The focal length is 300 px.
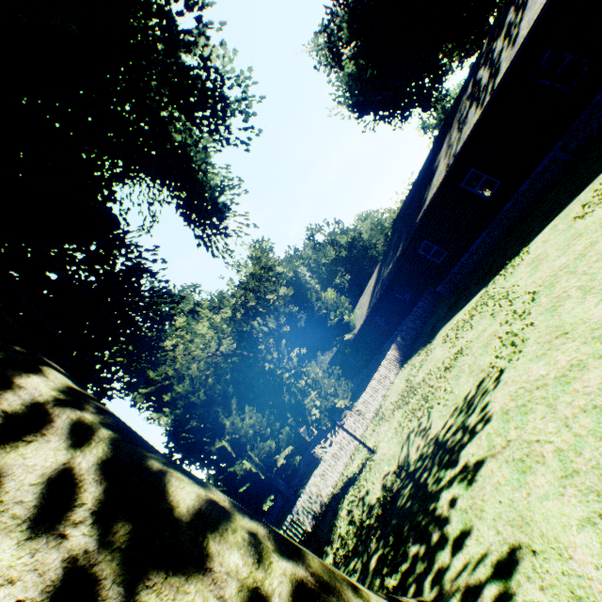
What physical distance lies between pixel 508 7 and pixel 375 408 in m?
21.7

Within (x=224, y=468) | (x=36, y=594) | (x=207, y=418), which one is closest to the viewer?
(x=36, y=594)

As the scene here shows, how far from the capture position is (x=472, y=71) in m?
16.5

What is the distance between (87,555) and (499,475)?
19.0ft

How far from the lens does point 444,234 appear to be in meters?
18.6

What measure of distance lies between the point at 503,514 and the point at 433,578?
174 cm

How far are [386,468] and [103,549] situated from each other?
1131 centimetres

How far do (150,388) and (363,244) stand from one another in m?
36.5

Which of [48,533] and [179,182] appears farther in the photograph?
[179,182]

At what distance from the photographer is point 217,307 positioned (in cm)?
4328

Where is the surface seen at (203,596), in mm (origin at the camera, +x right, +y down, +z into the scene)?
(-601, 1827, 1859)

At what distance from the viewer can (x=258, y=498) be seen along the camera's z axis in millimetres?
26750

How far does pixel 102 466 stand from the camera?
237cm

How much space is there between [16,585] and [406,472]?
9.81m

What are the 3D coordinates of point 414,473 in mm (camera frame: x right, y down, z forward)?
(3257, 4959, 8648)

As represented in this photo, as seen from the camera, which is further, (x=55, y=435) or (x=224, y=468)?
(x=224, y=468)

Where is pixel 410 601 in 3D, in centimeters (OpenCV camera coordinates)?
(160, 438, 439)

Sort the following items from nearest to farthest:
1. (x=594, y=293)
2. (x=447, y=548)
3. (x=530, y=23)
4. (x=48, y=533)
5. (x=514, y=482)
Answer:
(x=48, y=533) < (x=514, y=482) < (x=447, y=548) < (x=594, y=293) < (x=530, y=23)

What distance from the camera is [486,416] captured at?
6.64 meters

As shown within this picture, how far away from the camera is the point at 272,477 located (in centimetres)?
2916

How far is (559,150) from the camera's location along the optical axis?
43.6 feet

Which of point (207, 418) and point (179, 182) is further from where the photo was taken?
point (207, 418)

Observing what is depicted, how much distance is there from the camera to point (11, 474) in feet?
6.95
